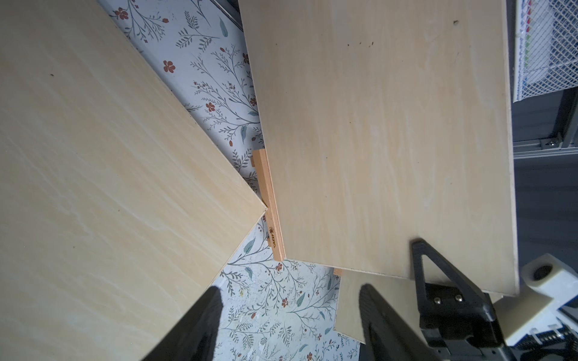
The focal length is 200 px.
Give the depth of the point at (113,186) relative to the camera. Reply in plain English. The distance between the camera and the point at (113,186) comes out to 22.1 cm.
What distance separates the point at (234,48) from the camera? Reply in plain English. The point at (234,48) lies at roughly 37.3 cm from the camera.
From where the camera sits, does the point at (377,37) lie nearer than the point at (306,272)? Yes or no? yes
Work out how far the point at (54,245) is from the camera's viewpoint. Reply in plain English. In camera coordinates, the point at (54,245) has a depth of 19.1 cm.
